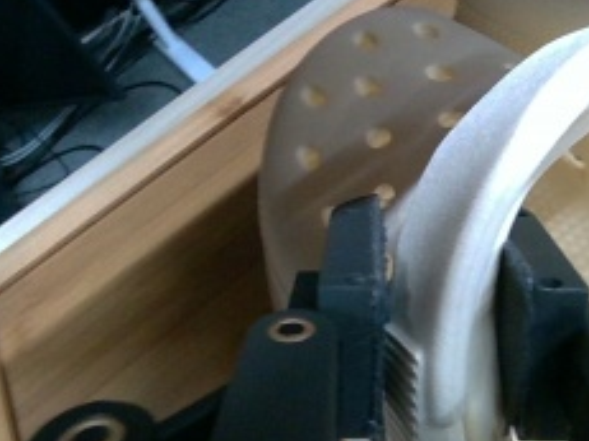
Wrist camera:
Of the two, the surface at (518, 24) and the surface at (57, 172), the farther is the surface at (57, 172).
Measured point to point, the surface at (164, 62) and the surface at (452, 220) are 1851 mm apart.
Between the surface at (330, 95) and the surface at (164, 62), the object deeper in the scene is the surface at (164, 62).
